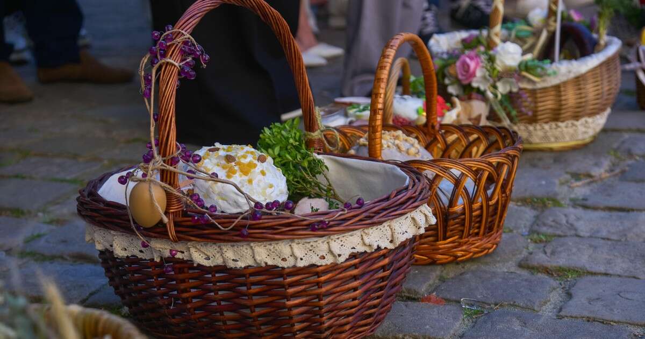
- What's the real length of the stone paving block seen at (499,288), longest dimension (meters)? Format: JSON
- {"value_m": 0.17}
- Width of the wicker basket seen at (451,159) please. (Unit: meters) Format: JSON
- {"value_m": 0.26}
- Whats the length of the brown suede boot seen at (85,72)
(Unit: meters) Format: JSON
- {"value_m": 0.27}
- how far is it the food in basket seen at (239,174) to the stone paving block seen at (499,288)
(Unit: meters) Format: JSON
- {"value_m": 0.44}
